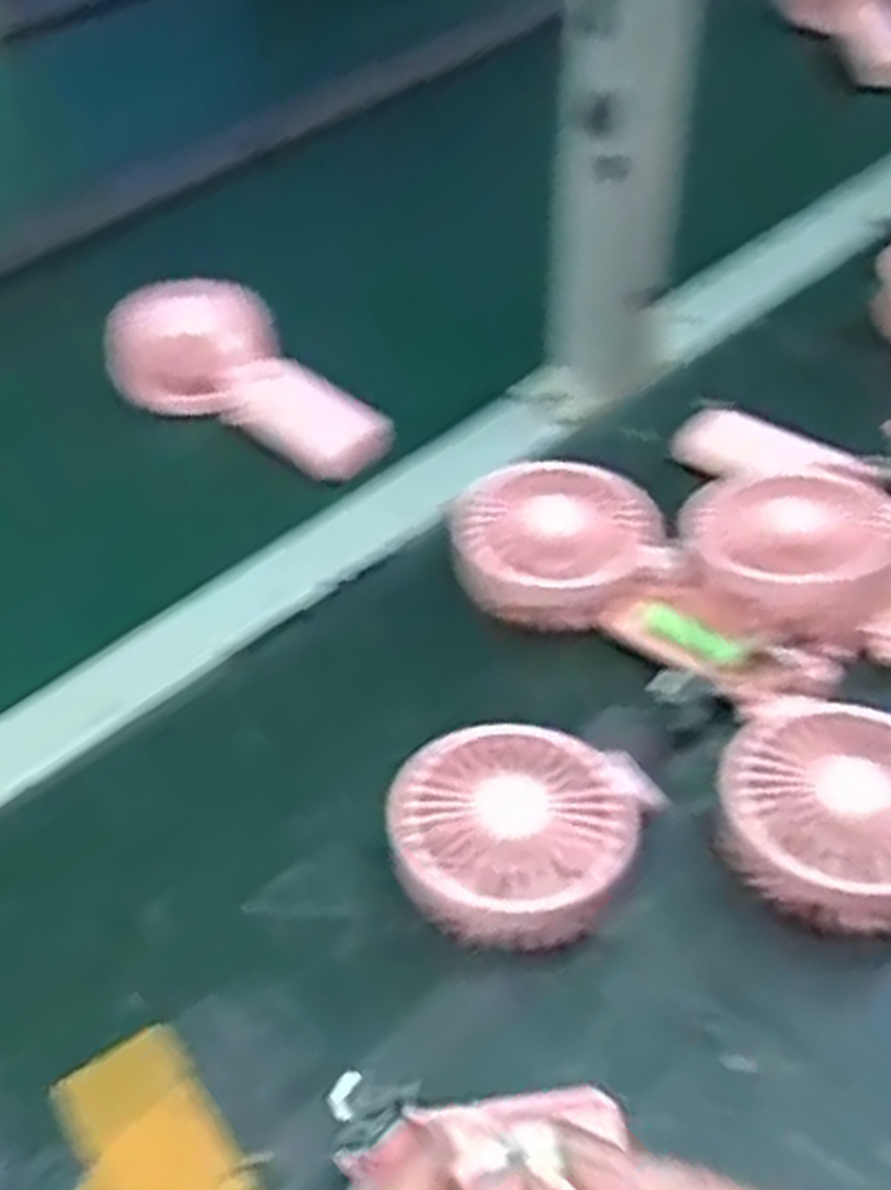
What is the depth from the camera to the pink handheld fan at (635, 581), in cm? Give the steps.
Edges: (449, 523), (841, 664)
Physical size across the view ≈ 19.3 cm
Apparent size = √((841 − 449)² + (664 − 523)²) = 417 px
Focal length ≈ 1290 px
Depth = focal length × physical size / apparent size = 1290 × 19.3 / 417 = 59.7 cm
